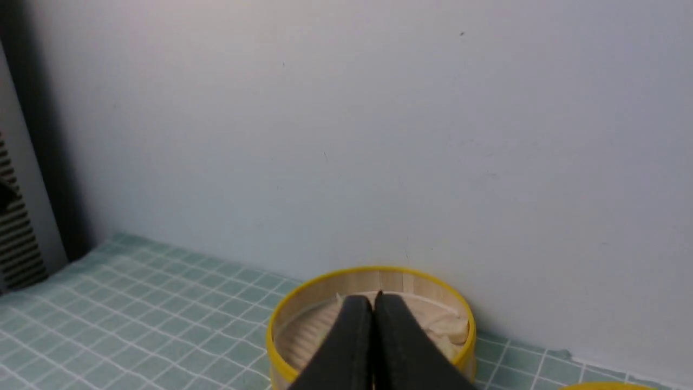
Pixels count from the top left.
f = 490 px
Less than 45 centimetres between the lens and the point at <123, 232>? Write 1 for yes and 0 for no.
0
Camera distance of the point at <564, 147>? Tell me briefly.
Estimated at 54.5 centimetres.
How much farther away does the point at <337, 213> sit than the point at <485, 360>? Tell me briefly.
Estimated 12.4 centimetres.
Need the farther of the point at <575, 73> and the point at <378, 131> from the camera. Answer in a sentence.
I think the point at <378, 131>.
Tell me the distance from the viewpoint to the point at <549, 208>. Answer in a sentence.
The point at <549, 208> sits about 58.0 centimetres away.
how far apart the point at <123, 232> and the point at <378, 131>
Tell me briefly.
Estimated: 74.3 centimetres.
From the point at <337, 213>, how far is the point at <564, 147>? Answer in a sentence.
It comes to 34.5 centimetres.
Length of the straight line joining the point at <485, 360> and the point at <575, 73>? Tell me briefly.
Close to 36.4 centimetres.
